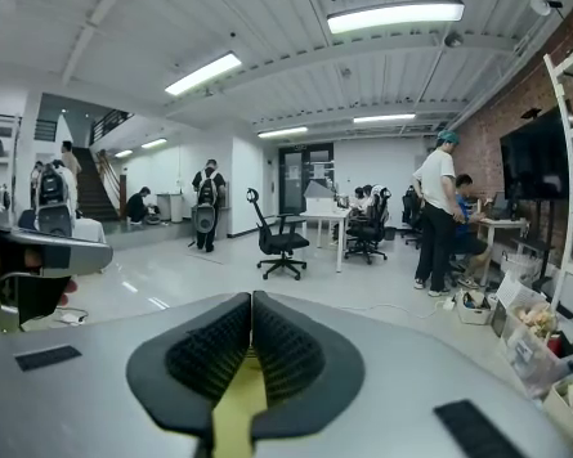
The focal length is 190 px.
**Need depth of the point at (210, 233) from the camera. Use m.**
Roughly 3.48 m.

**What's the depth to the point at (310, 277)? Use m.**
Roughly 2.60 m.

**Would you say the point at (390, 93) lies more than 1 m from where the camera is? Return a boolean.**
True

